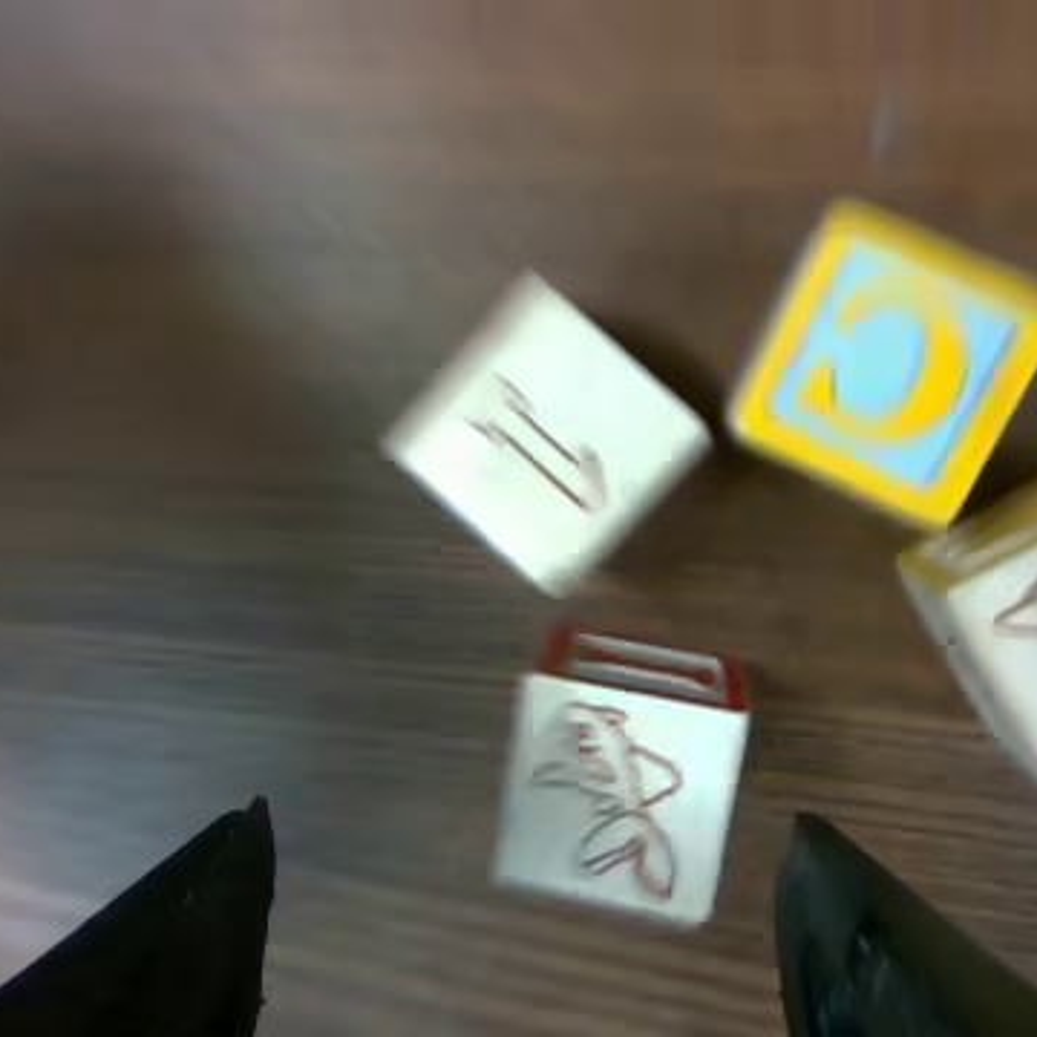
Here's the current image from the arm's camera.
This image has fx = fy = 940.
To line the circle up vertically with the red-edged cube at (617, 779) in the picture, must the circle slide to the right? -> No
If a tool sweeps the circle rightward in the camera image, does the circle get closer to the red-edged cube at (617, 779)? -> No
